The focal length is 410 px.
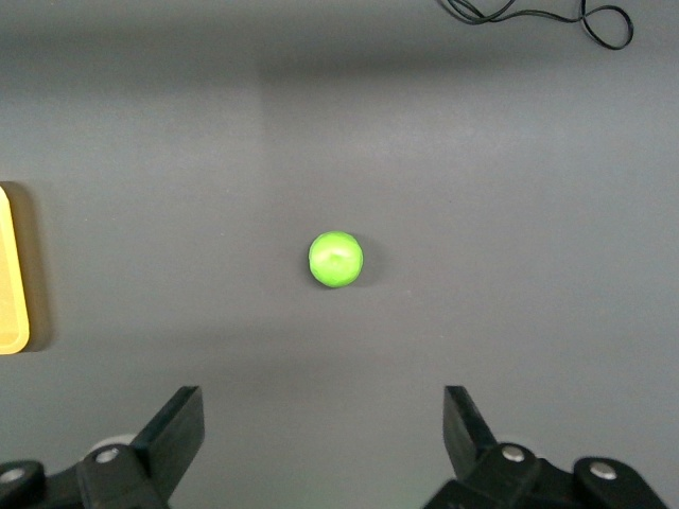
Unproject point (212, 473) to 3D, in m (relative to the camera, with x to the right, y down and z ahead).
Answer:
(-0.213, 0.358, 0.669)

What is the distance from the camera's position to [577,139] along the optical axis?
58.9 cm

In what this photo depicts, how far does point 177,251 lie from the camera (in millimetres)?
620

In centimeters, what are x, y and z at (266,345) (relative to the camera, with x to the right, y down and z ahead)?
(-11.7, 13.8, 63.8)

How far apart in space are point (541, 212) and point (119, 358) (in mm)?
687

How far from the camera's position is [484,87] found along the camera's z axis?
22.90 inches

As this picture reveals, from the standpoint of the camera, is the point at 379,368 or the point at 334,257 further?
the point at 379,368

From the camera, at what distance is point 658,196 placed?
1.961ft

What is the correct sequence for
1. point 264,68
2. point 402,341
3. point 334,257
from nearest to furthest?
point 334,257 < point 264,68 < point 402,341

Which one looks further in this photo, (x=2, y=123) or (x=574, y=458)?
(x=574, y=458)

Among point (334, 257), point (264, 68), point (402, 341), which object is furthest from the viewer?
point (402, 341)

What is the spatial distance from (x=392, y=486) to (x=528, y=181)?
52.7 cm

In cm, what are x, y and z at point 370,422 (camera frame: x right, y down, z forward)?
(4.5, 26.5, 65.3)

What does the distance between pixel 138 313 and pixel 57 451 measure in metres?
0.28

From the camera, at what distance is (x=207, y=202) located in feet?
2.00

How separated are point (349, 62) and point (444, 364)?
47.1 cm

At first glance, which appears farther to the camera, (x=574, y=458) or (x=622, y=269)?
(x=574, y=458)

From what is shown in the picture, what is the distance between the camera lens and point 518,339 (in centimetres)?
63.0

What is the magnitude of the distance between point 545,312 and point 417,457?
12.11 inches

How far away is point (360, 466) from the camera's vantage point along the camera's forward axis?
663 millimetres

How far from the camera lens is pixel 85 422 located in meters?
0.66

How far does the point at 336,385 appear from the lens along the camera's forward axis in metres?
0.65

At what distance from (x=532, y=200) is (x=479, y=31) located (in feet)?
0.83
